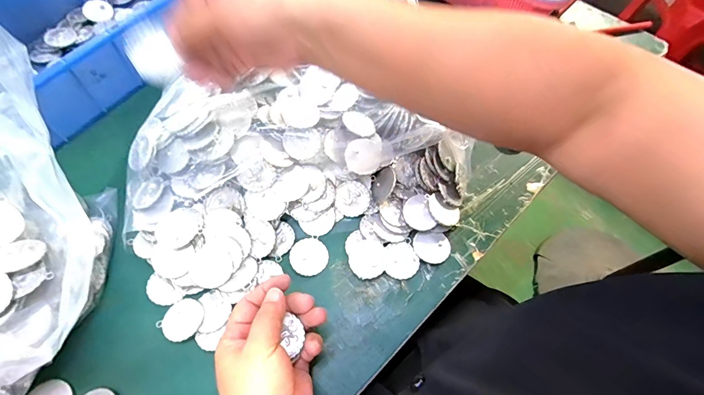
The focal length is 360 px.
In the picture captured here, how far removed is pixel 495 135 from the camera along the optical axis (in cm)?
27.1

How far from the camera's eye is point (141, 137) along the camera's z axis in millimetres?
358

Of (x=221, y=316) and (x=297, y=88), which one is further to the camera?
(x=297, y=88)

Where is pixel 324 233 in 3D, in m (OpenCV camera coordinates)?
(-0.028, 0.037, 0.373)

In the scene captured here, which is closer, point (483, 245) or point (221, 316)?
point (221, 316)

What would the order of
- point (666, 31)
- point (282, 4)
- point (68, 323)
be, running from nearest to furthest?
point (282, 4), point (68, 323), point (666, 31)

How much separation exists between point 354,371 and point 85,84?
42.6cm

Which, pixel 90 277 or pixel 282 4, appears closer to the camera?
pixel 282 4

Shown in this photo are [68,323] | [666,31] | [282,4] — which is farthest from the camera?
[666,31]

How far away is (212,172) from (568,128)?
303 mm

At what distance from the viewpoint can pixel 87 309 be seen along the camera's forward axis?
1.080 feet

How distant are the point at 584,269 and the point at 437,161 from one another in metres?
0.94

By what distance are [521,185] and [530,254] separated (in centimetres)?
82.4

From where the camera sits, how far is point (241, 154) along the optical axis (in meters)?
0.35

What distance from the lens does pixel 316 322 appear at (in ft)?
0.95

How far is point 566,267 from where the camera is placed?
3.522ft

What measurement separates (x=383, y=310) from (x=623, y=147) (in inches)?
8.89

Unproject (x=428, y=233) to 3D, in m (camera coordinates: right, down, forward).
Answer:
(0.079, 0.037, 0.371)

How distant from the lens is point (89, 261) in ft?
1.12

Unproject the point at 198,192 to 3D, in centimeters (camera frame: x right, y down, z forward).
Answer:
(-15.0, -0.5, 35.2)

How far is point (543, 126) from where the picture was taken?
0.818 ft

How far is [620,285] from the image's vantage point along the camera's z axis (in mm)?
213

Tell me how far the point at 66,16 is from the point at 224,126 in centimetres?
36.5
